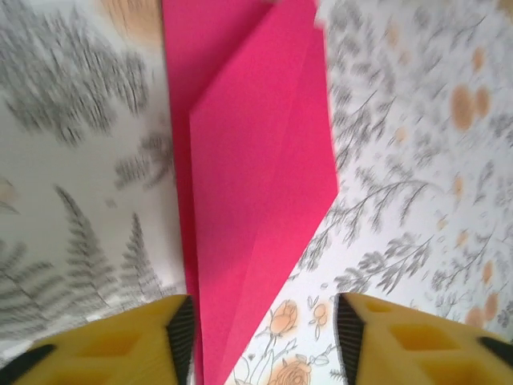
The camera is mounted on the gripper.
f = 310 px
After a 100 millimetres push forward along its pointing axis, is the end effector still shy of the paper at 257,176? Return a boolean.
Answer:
false
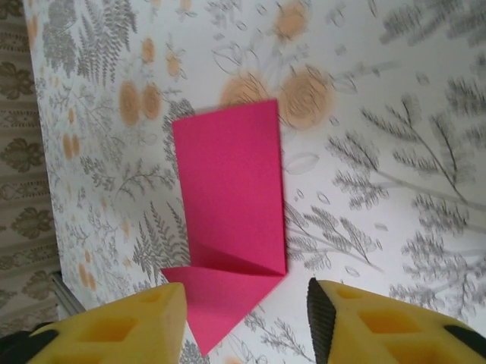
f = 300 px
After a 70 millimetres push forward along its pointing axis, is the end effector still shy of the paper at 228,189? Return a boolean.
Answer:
true
